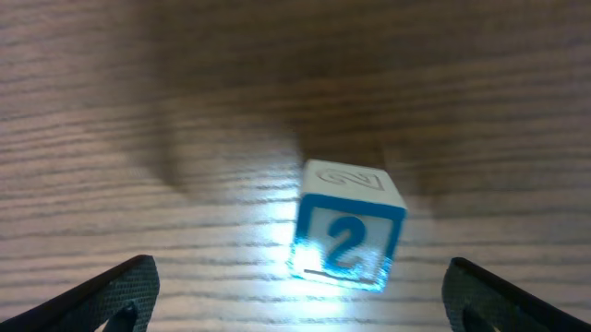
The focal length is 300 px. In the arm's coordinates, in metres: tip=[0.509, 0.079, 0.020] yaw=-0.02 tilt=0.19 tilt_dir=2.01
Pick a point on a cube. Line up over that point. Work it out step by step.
Cube: at (352, 213)
Spot straight below the gripper: (294, 272)
Error right in the picture: about 0.017 m
Error up in the picture: about 0.023 m
Picture right, in the arm's axes = (cos(yaw), sin(yaw)) = (cos(-0.02), sin(-0.02)) = (1.000, -0.020)
Picture up, in the arm's axes = (-sin(yaw), cos(yaw)) = (0.020, 1.000)
Move = error right * picture right + error up * picture up = 0.017 * (1.000, -0.020) + 0.023 * (0.020, 1.000) = (0.017, 0.023) m
Target = tip + move = (0.509, 0.079) + (0.017, 0.023) = (0.526, 0.102) m
Length of the move = sqrt(0.017^2 + 0.023^2) = 0.029 m
Lined up before the move (within 0.02 m)? 0.029 >= 0.02, so no
